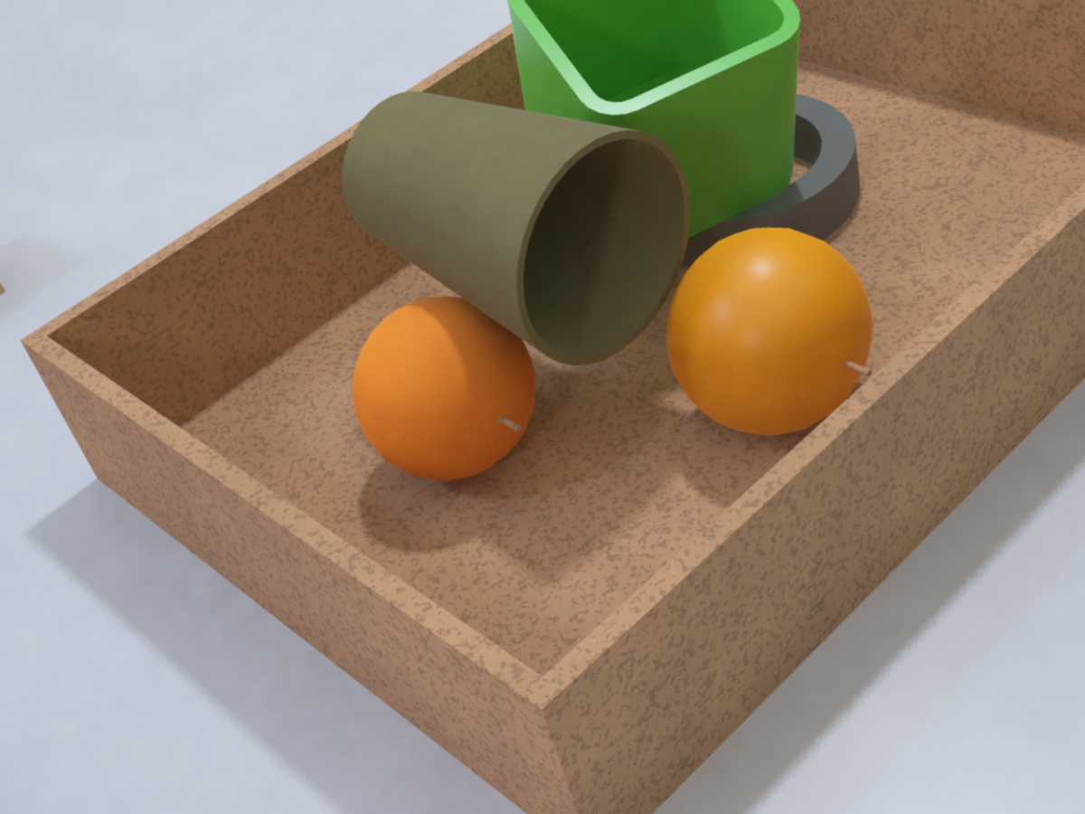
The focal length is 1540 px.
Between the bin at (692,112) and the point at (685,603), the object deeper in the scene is the bin at (692,112).
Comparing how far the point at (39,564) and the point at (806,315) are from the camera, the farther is the point at (39,564).
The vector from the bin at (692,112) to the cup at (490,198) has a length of 4.0 in.
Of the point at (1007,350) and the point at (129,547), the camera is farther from the point at (129,547).
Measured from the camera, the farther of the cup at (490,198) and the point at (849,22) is the point at (849,22).
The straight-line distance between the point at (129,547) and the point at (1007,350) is 13.4 in.
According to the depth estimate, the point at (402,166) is 21.9 in from the camera.
